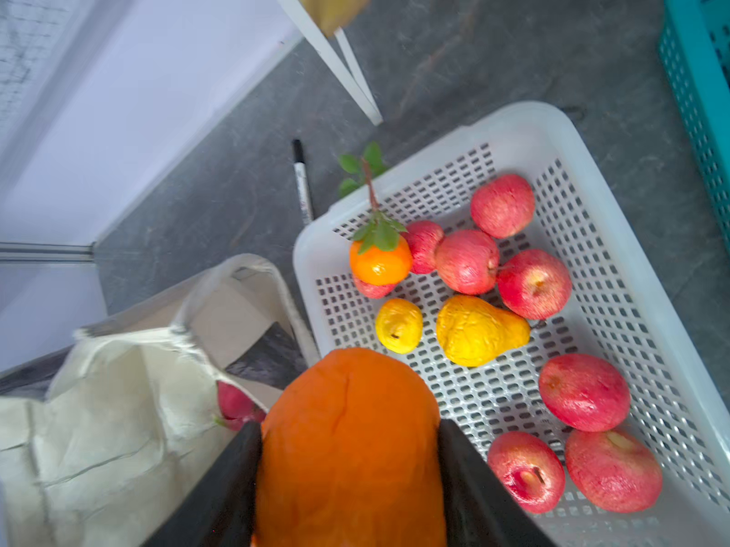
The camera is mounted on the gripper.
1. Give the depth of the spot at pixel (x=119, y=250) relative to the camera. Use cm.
Roughly 63.9 centimetres.
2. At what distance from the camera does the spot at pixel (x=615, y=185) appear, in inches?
Roughly 12.1 inches.
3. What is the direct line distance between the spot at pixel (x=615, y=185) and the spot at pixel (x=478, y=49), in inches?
Roughly 7.8 inches.
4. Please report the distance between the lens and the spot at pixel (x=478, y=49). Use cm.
Roughly 34.9 centimetres.
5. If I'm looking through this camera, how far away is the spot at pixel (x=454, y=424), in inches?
Roughly 3.6 inches.
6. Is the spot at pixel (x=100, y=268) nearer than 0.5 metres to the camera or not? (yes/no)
No.
